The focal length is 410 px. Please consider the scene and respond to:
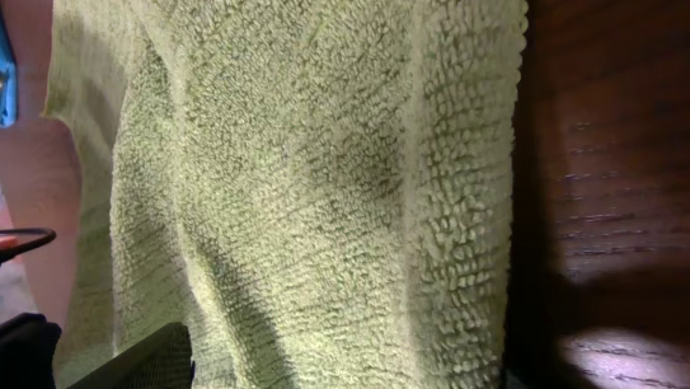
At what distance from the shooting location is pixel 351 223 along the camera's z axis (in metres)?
0.102

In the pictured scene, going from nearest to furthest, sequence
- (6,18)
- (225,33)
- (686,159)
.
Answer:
(686,159) → (225,33) → (6,18)

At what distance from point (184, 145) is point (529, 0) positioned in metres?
0.120

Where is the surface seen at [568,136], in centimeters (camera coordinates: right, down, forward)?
(3.9, -1.0, 7.3)

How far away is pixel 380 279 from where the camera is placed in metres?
0.098

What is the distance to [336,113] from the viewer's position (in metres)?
0.101

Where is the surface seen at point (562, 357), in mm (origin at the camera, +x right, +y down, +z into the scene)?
(43, 32, 81)

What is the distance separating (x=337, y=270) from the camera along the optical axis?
108 millimetres

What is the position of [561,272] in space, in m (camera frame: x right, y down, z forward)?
(0.040, 0.015, 0.078)

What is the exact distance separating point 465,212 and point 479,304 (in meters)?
0.019

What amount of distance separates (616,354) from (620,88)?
0.151 ft

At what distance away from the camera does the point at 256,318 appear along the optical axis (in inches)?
5.40

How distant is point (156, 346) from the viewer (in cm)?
8.4

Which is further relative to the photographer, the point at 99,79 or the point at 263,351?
the point at 99,79

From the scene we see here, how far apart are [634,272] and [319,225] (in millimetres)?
68

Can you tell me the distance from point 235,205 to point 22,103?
0.481m

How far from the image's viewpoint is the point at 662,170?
0.065 meters

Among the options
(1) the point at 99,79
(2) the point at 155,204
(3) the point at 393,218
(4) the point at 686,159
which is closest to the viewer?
(4) the point at 686,159

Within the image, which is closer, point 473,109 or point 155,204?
point 473,109

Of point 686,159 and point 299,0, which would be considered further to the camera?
point 299,0

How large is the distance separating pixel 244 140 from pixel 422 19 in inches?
2.69

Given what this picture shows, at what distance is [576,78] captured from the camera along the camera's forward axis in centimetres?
7.0

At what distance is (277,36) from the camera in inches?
4.32
